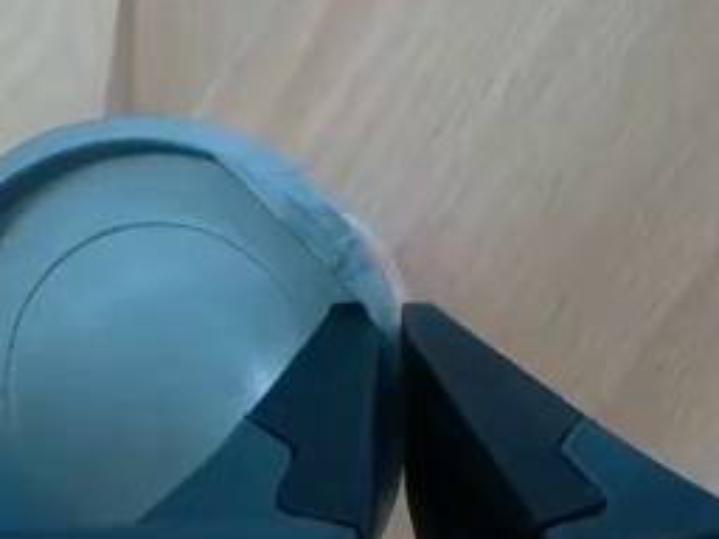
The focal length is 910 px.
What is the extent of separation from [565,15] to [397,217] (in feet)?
0.15

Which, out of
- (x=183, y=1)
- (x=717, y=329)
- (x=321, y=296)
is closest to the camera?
(x=321, y=296)

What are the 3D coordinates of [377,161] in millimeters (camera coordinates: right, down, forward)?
(3, -20, 165)

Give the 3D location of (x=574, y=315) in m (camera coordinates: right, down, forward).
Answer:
(0.037, 0.008, 0.161)

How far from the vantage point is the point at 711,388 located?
6.24 inches

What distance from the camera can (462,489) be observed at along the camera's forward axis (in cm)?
7.9

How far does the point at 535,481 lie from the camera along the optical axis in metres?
0.07

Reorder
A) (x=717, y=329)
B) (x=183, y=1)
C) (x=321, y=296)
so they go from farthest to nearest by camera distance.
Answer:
(x=183, y=1) > (x=717, y=329) > (x=321, y=296)

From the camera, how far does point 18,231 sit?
113mm

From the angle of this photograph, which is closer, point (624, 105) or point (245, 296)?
point (245, 296)

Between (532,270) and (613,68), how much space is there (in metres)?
0.04

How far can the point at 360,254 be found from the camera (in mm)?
106

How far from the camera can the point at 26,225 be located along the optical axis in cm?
11.3

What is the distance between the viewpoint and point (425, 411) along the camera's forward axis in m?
0.09

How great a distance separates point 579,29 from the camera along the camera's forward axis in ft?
0.53

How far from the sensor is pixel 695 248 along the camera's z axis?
15.9 cm

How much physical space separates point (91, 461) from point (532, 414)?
0.06 meters

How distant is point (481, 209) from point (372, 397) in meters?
0.09

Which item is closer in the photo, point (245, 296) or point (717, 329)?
point (245, 296)

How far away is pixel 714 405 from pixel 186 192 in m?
0.10

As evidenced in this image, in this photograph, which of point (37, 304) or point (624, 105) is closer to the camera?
point (37, 304)

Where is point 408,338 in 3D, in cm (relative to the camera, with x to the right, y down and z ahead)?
(0.5, 0.7, 9.7)

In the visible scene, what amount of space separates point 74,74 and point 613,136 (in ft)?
0.43
